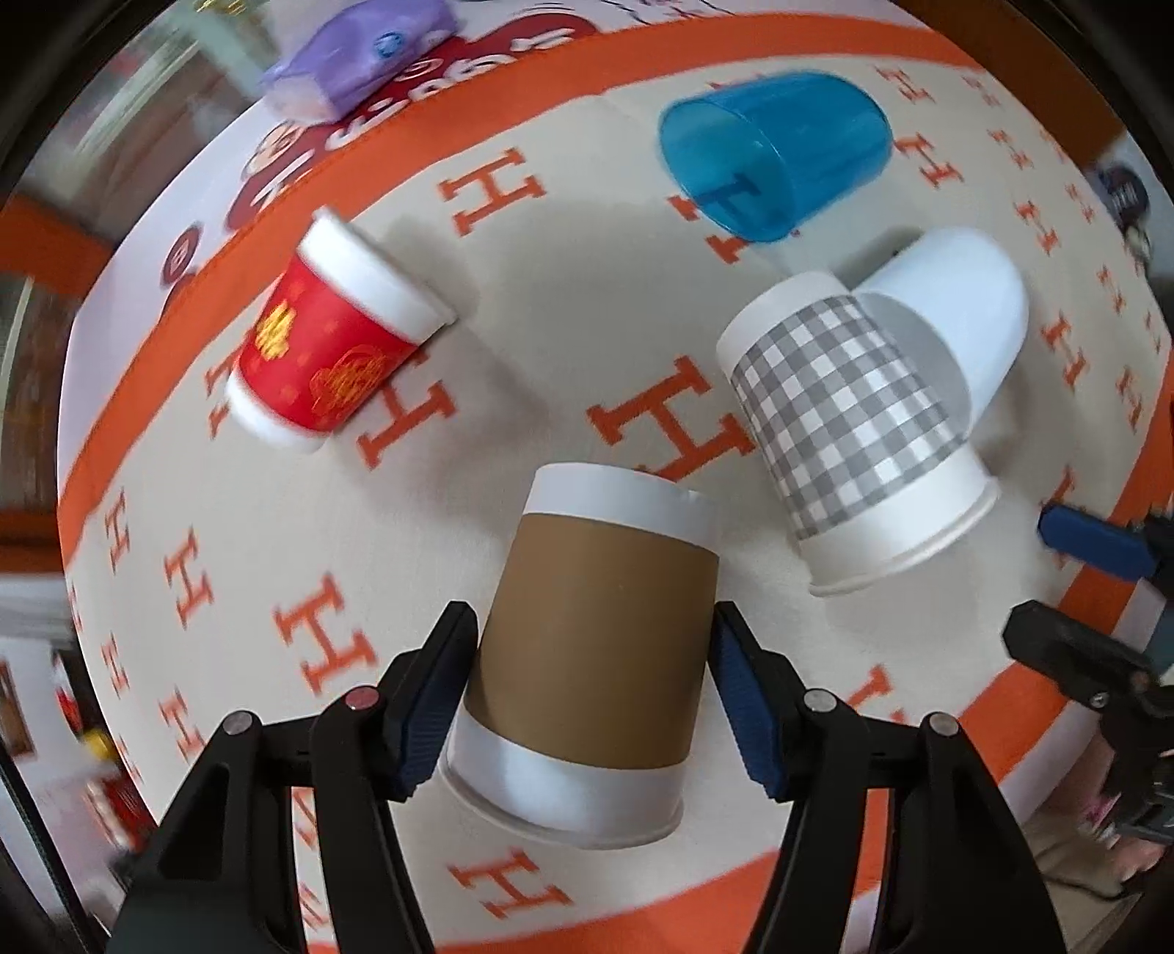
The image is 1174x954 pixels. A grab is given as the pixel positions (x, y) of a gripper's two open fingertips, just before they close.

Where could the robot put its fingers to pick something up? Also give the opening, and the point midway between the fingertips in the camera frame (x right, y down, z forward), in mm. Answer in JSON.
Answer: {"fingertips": [[260, 443], [412, 259]], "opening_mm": 90, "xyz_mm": [-94, -54, 140]}

